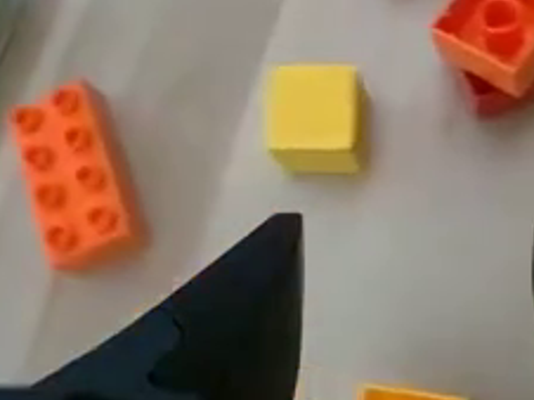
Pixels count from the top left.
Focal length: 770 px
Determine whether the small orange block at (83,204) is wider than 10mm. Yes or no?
yes
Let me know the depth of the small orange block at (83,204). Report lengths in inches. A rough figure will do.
11in
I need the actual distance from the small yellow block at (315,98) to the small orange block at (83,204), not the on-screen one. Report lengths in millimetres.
91mm
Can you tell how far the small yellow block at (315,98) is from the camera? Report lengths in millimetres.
256mm
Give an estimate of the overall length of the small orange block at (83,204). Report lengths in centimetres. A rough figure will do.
6cm
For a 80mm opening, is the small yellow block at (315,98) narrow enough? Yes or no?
yes
